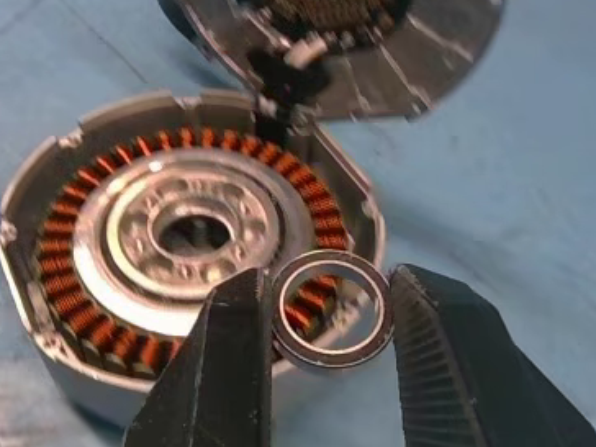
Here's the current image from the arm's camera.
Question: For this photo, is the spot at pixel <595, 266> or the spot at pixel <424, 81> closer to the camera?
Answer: the spot at pixel <424, 81>

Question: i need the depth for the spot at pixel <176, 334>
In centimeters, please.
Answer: 13.6 cm

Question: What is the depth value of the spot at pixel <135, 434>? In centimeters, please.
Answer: 6.9 cm

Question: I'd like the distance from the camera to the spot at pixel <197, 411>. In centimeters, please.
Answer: 6.7 cm

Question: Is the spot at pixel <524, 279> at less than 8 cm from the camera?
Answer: no

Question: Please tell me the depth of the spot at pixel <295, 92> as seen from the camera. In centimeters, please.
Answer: 16.3 cm

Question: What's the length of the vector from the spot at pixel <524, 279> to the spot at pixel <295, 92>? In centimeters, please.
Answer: 8.4 cm

